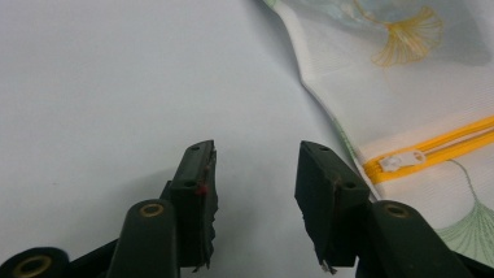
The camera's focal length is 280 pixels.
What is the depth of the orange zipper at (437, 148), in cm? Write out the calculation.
Physical size ≈ 1.5 cm
Opposite edges: (433, 137), (442, 162)
Size in the image = √((442 - 433)² + (162 - 137)²) = 27 px
Distance from the camera = focal length · physical size / size in the image = 280 · 1.5 / 27 = 15.6 cm
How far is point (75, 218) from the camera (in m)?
0.130
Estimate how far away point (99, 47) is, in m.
0.174
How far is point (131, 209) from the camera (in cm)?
7.4
